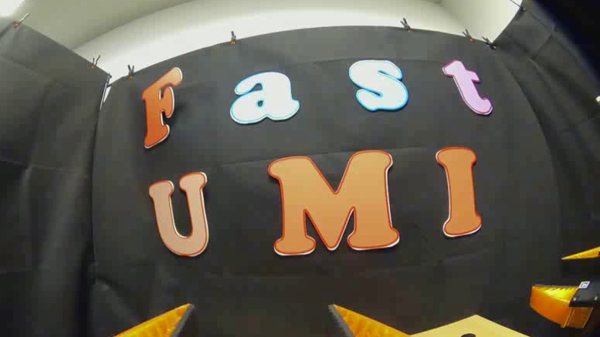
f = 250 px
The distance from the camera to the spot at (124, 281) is 20.8 in.
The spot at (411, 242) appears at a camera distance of 19.5 in.
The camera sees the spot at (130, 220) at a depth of 22.5 in.
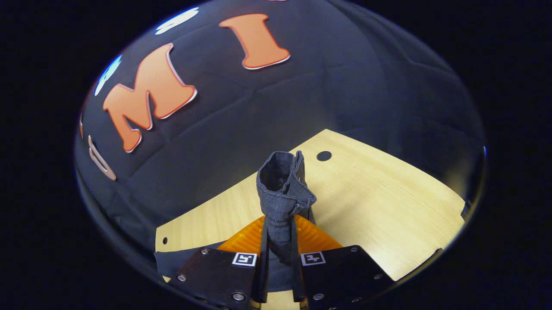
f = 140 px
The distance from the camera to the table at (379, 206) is 9.4 in.
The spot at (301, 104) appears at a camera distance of 17.5 in.
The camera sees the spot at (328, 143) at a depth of 20.2 in.
